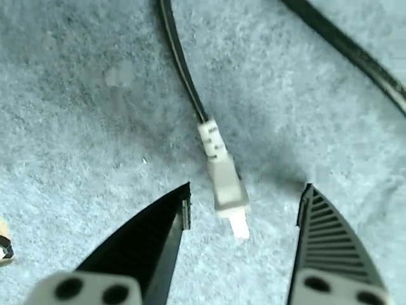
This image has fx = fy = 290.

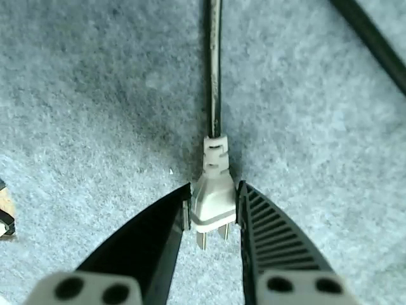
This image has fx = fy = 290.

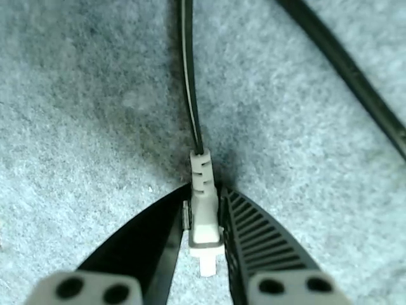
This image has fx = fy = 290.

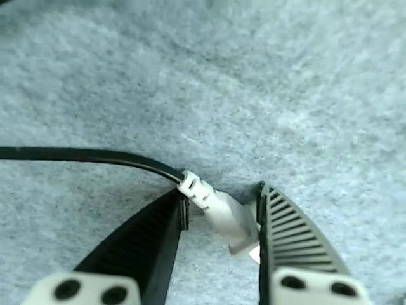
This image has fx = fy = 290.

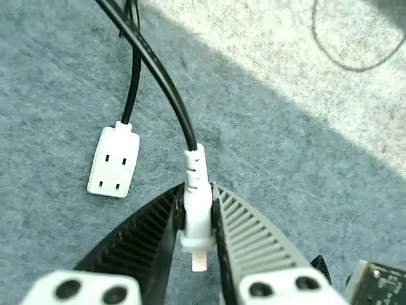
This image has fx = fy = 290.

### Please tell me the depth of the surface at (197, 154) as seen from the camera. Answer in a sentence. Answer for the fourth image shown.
It's about 4.3 inches away.

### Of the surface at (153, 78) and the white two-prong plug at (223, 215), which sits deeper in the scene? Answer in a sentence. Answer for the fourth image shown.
I think the white two-prong plug at (223, 215).

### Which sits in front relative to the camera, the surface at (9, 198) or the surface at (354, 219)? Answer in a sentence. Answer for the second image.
The surface at (354, 219) sits closer.

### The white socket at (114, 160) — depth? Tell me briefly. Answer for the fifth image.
Maybe 8.1 inches.

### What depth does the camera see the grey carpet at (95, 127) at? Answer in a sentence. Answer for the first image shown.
I'd say 5.4 inches.

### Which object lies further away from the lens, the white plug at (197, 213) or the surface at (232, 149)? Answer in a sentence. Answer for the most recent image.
The surface at (232, 149) lies farther out.

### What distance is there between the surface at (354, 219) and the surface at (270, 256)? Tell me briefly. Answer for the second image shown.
Best guess: 2.1 inches.

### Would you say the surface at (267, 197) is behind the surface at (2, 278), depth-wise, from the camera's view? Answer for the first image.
Nope

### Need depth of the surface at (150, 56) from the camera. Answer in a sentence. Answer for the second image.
Its depth is about 4.3 inches.

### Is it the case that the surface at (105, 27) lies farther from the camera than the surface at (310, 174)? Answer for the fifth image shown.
Nope

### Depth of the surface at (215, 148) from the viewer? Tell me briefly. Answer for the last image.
Estimated at 9.6 inches.

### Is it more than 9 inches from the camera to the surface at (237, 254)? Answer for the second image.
Nope

